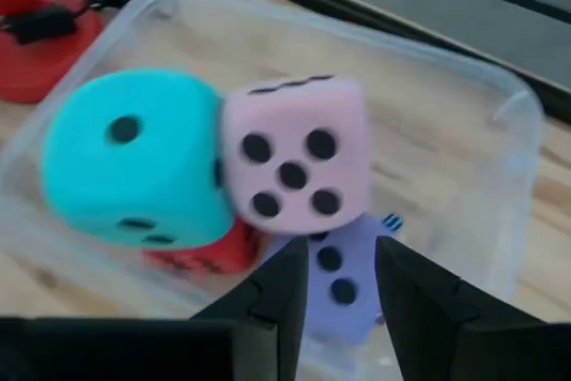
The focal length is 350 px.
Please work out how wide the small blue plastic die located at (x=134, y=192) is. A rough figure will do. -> Somewhere near 0.08 m.
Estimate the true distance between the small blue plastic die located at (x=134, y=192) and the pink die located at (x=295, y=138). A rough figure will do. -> About 0.08 m.
